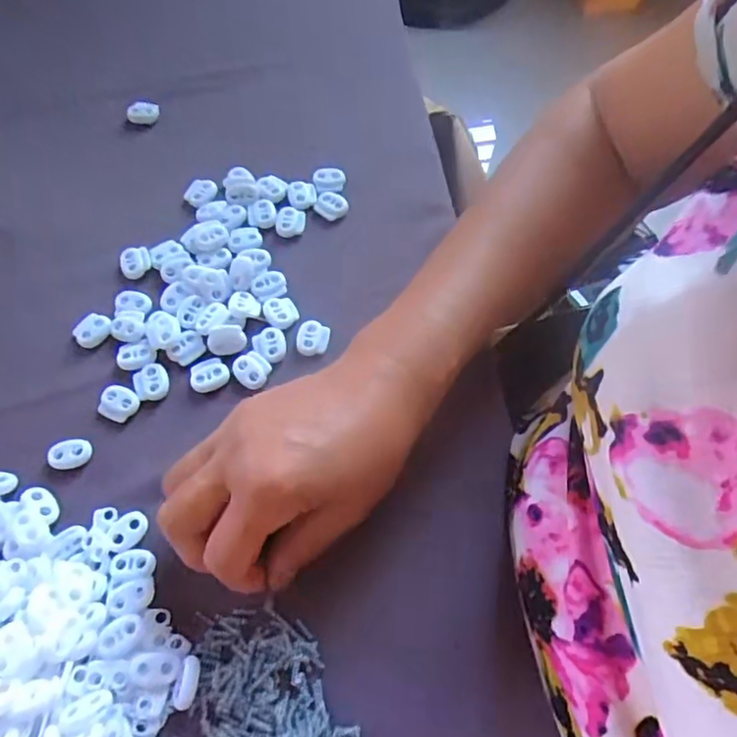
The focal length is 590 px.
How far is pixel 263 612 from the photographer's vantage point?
11.48 inches

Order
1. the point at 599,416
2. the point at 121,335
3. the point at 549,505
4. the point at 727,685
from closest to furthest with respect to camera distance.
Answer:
the point at 727,685
the point at 599,416
the point at 549,505
the point at 121,335

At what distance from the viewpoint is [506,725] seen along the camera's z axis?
0.27 meters

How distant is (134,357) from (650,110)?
0.32 meters

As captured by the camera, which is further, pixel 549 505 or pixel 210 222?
pixel 210 222

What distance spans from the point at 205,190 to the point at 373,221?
118 millimetres

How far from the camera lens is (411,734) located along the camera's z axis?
0.887ft

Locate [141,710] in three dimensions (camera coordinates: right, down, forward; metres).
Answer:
(-0.104, 0.157, 0.269)

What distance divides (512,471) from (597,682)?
114 millimetres

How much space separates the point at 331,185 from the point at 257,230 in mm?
61

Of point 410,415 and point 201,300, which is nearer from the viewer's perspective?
point 410,415

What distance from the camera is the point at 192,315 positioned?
0.35 m

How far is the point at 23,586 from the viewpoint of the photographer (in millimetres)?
281

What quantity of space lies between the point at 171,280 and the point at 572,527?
0.27 meters

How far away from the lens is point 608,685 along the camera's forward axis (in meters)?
0.22

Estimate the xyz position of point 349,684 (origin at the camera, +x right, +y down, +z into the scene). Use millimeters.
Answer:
(-9, 149, 277)

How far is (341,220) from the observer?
0.40 meters

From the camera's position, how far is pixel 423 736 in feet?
0.89

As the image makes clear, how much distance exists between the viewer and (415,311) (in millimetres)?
303

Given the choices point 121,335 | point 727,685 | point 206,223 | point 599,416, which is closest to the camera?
point 727,685

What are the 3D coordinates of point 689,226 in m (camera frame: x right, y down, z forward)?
(0.105, -0.046, 0.192)

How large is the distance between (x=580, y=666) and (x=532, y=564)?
0.153 feet

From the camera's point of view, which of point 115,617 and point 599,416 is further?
point 115,617
